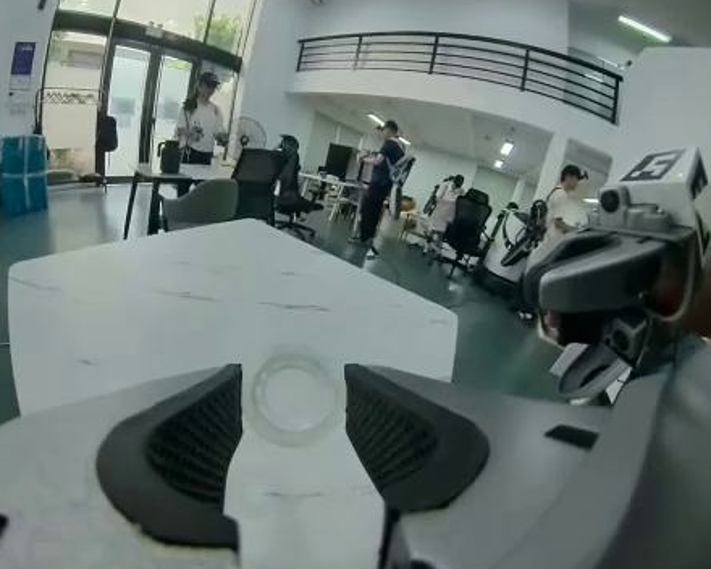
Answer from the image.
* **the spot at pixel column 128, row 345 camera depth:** 0.24 m.
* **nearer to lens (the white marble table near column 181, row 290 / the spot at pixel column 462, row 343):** The white marble table near column 181, row 290.
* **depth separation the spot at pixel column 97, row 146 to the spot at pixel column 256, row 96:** 1.78 m.
